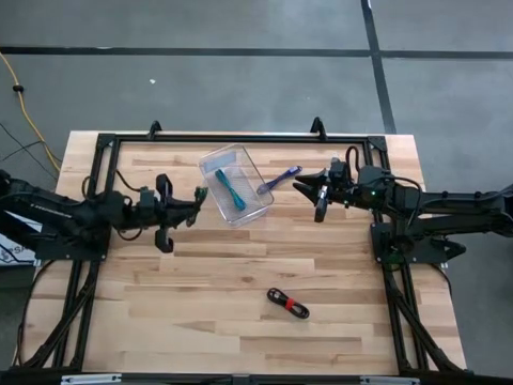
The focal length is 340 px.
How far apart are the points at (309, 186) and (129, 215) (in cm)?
43.8
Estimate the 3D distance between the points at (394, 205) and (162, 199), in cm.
53.8
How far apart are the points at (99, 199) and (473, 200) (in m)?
0.81
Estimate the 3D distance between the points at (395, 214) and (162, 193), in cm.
54.2
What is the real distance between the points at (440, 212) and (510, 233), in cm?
14.3
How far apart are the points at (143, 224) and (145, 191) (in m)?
0.09
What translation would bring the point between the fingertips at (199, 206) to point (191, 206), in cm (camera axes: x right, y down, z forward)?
-1.7, 0.0, -0.6
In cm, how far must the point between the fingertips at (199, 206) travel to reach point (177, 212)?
5.2
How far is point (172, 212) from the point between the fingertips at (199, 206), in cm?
6.4
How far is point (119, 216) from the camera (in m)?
0.76
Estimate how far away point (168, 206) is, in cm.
81.1
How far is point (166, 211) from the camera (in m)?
0.81
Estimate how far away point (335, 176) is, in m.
0.77
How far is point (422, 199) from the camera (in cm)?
76.7
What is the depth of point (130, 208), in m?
0.81
